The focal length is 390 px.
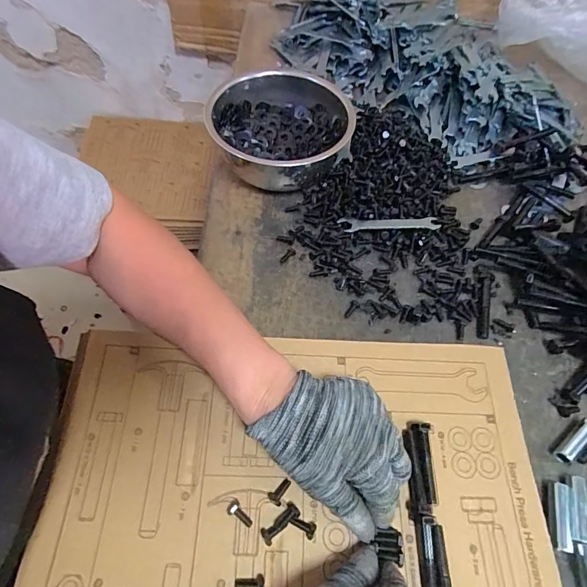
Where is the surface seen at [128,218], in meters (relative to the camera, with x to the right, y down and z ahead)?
(-0.134, -0.061, 0.314)

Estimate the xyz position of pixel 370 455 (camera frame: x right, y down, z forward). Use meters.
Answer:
(0.049, 0.103, 0.246)

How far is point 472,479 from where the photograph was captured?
0.318 meters

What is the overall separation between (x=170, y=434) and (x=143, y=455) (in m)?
0.024

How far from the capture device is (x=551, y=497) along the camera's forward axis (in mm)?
327

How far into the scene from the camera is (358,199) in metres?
0.458

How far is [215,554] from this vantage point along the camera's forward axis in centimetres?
27.8

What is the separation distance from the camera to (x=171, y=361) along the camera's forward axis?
33.7cm

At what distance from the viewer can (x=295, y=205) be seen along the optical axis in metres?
0.473

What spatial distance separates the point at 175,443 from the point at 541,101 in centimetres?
69.3

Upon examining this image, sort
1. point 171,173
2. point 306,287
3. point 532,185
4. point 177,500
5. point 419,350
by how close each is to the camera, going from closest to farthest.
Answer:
point 177,500 → point 419,350 → point 306,287 → point 532,185 → point 171,173

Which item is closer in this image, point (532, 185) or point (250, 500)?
point (250, 500)

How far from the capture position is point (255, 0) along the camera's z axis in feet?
2.296

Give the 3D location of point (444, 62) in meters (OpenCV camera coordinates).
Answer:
(0.228, -0.350, 0.585)

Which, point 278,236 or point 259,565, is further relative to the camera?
point 278,236

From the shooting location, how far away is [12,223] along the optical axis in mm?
245

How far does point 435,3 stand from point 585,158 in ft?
1.135

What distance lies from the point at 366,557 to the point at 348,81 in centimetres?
62.0

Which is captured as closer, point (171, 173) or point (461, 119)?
point (461, 119)

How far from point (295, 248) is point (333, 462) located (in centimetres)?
25.2

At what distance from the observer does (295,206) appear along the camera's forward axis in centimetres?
47.3

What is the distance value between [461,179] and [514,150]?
90 millimetres

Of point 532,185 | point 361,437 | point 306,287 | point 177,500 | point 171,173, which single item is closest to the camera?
point 361,437
